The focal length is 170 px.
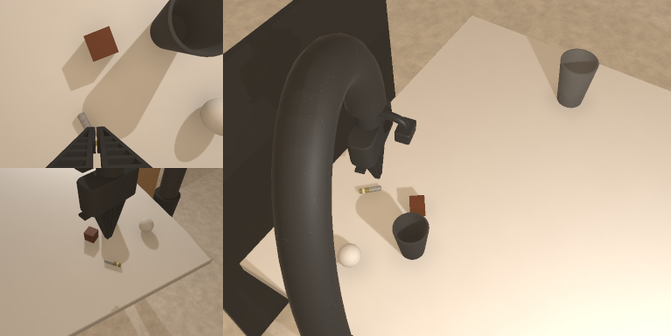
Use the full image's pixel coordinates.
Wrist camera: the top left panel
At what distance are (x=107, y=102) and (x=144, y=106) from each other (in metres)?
0.047

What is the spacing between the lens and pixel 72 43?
205 millimetres

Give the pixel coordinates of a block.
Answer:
[101, 44]

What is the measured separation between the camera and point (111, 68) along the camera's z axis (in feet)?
0.704

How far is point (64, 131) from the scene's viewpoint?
222 mm

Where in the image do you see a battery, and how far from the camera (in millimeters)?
(85, 122), 212 millimeters

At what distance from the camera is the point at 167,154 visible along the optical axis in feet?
0.782

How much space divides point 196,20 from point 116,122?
0.152 meters

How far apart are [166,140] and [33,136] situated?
17.6 cm

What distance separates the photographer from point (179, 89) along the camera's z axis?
226mm

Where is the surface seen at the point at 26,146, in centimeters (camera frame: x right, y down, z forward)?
(-11.3, 8.4, 22.1)

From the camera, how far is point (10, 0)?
0.191 m

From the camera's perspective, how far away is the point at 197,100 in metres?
0.230

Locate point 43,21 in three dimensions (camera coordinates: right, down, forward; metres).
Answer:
(-0.084, -0.078, 0.198)

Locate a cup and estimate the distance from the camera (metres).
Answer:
[203,16], 0.181 metres

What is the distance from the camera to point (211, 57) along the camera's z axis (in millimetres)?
223

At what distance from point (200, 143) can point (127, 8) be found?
0.197 metres
